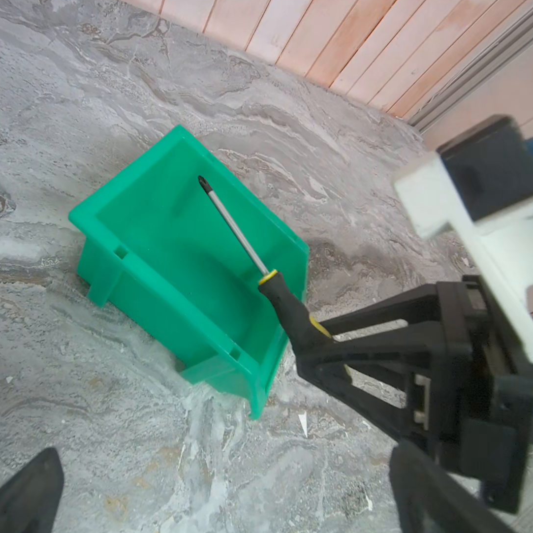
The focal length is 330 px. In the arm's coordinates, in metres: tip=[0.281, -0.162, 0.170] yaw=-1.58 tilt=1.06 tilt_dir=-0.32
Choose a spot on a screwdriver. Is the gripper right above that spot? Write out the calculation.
Screwdriver: at (305, 333)
Spot straight below the gripper: (113, 464)
Gap right in the image ≈ 0.073 m
Gap up in the image ≈ 0.060 m
Image right, in the arm's axes = (cos(yaw), sin(yaw)) = (cos(-1.58), sin(-1.58)) = (-0.009, -1.000)
Image up, in the arm's axes = (-sin(yaw), cos(yaw)) = (1.000, -0.009)
Move = gap right × image right + gap up × image up = 0.073 × (-0.009, -1.000) + 0.060 × (1.000, -0.009) = (0.059, -0.074) m
New position = tip + move = (0.281, -0.162) + (0.059, -0.074) = (0.340, -0.236) m
Length of the move = √(0.059² + (-0.074)²) = 0.095 m
Lined up (within 0.02 m)? 0.095 ≥ 0.02, so no
